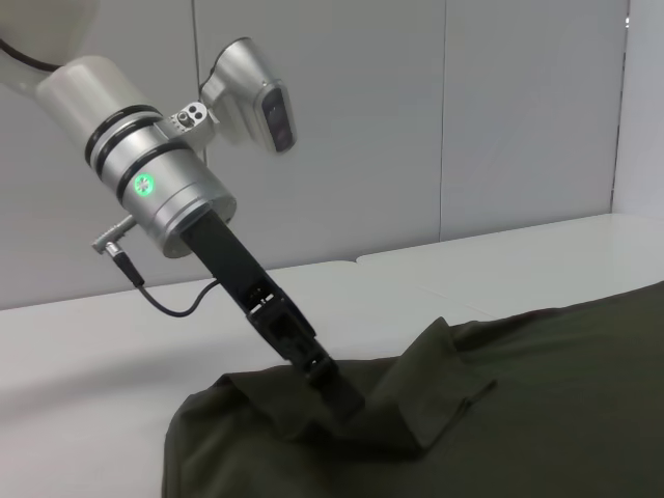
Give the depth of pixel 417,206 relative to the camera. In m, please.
Maybe 1.018 metres.
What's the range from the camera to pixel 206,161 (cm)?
Somewhere near 83.5 centimetres.
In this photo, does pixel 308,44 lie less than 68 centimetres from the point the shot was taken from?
No.
